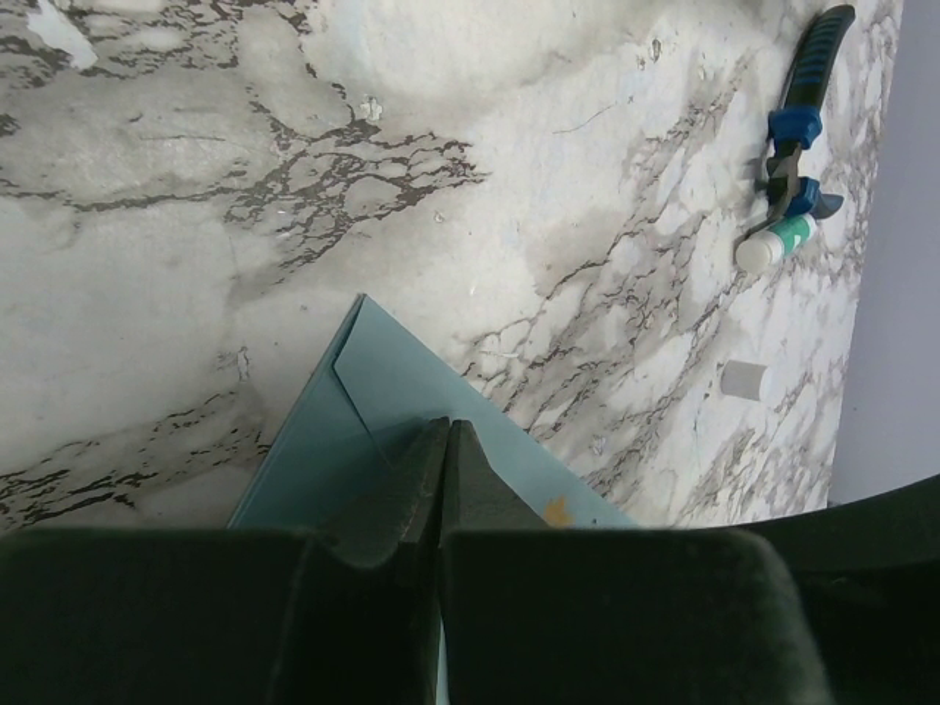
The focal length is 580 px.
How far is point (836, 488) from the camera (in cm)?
66.6
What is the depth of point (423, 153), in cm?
13.5
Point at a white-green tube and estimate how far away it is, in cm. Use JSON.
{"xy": [771, 247], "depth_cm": 28.6}
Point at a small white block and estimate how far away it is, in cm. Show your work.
Location: (745, 379)
Edge pixels: (721, 376), (770, 384)
Apparent size = √((770 - 721)² + (384 - 376)²) = 50 px
Actual size ≈ 2.5 cm
Depth = focal length · actual size / apparent size = 580 · 2.5 / 50 = 29.0 cm
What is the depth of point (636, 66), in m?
0.197
